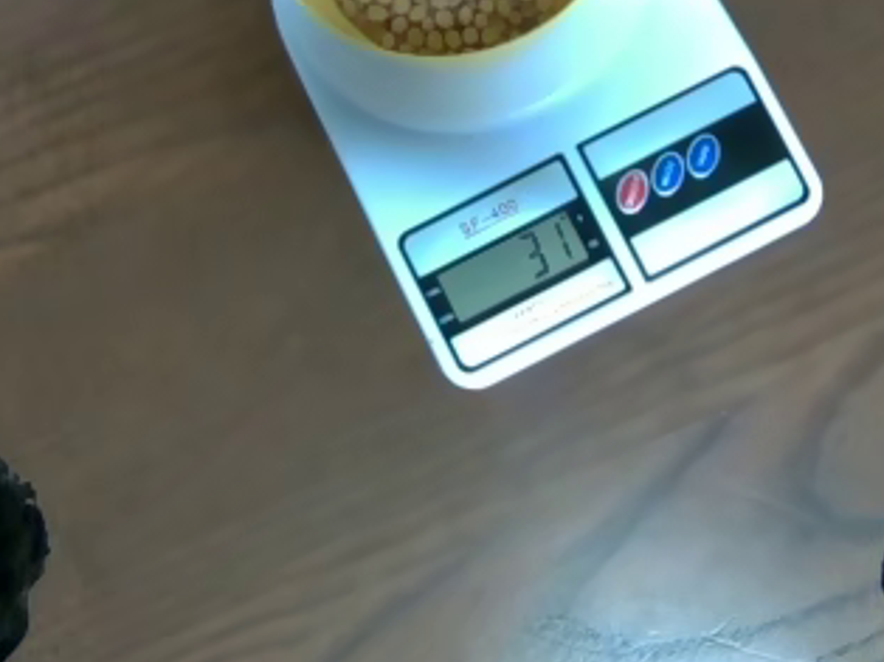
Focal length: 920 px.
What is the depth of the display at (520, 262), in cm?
32.5
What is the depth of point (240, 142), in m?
0.37
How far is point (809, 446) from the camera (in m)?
0.32
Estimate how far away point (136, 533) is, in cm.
33.8
